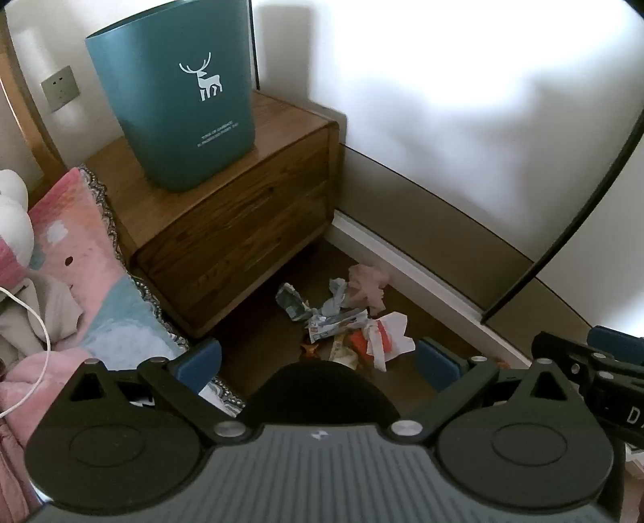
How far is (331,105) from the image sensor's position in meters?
0.577

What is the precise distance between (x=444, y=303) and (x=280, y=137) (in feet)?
1.751

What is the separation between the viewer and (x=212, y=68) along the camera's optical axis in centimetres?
29.5

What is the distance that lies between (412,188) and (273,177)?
0.286 meters

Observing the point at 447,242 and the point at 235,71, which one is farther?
the point at 447,242

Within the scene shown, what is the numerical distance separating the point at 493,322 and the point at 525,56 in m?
0.562

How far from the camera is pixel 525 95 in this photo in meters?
0.304

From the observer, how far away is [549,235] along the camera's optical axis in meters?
0.413

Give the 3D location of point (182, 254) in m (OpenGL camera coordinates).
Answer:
(-0.219, 0.022, -0.442)

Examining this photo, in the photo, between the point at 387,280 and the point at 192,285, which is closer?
the point at 192,285

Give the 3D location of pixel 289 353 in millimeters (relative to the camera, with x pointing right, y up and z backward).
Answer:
(-75, -208, -707)

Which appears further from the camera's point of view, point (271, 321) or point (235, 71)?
point (271, 321)

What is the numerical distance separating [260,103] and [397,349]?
24.47 inches

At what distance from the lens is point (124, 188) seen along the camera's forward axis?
1.374 feet

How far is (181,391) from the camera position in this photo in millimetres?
74

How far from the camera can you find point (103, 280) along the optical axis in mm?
316

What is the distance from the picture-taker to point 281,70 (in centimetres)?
59.1

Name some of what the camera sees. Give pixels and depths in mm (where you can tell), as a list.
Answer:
- pale wall [462,100]: 388 mm
- white cable [48,347]
- wooden nightstand [238,225]: 519 mm
- dark brown wooden floor [257,334]: 734 mm
- white baseboard [407,274]: 728 mm
- wall socket [60,88]
